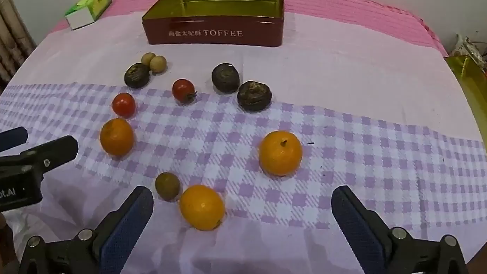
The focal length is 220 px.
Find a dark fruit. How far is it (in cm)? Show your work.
Pixel: (225, 78)
Edge pixels: (211, 78), (239, 78)
Apparent span = 239 - 211 = 28 px
Real span ≈ 3.3 cm
Depth = focal length · real span / apparent span = 220 · 3.3 / 28 = 25.9 cm
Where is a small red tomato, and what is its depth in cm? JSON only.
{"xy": [122, 103], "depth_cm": 23.5}
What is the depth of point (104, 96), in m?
0.274
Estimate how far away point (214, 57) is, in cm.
30.6
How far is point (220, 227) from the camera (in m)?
0.179
